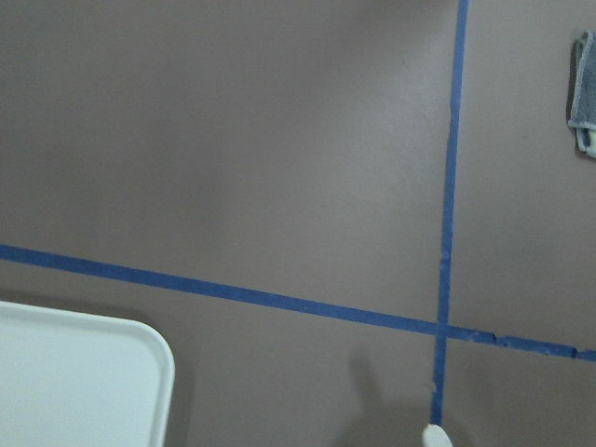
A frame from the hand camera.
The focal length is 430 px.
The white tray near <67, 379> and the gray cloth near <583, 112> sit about 19.3 in from each other.
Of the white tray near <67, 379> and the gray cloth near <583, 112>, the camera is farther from the gray cloth.
